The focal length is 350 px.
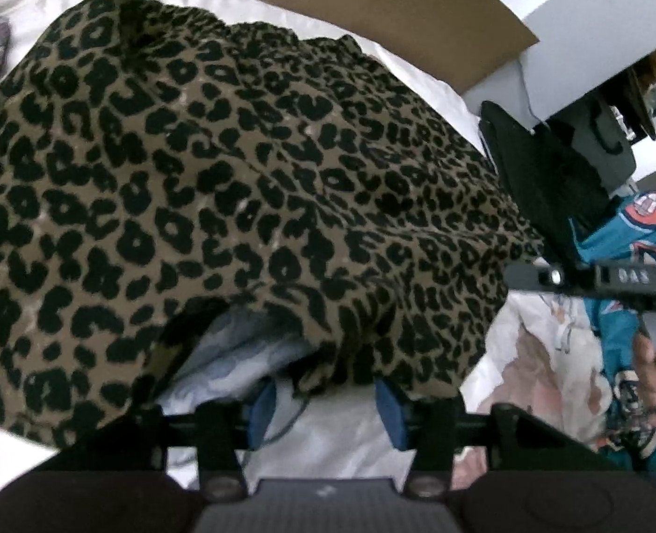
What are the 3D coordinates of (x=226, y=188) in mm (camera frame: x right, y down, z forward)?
(-59, -46, 195)

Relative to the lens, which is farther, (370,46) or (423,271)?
(370,46)

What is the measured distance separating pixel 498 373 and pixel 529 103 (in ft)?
1.928

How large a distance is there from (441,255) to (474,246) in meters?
0.052

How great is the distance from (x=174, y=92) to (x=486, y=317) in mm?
313

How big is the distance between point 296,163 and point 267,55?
0.409 ft

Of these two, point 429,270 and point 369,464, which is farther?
point 429,270

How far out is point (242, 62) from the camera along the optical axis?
255mm

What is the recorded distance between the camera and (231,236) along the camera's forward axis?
0.643 feet

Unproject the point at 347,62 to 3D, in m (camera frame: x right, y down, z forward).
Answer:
(0.021, -0.228, 0.342)

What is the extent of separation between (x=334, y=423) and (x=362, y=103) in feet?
0.908

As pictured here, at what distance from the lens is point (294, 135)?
257 mm

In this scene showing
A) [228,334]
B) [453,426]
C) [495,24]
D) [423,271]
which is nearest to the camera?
[453,426]

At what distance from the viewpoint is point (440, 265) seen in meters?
0.271

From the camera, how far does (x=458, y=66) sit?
0.444 m

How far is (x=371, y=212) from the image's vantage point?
277 millimetres

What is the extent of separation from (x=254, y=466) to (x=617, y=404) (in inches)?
25.04

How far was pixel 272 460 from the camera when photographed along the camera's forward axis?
0.521 feet

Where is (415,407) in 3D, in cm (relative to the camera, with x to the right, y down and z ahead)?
(2.7, 4.3, 9.8)

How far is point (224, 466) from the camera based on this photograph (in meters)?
0.062

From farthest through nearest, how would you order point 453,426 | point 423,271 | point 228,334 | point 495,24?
1. point 495,24
2. point 423,271
3. point 228,334
4. point 453,426

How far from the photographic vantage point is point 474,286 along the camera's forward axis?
0.983 ft

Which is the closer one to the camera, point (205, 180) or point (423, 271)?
point (205, 180)
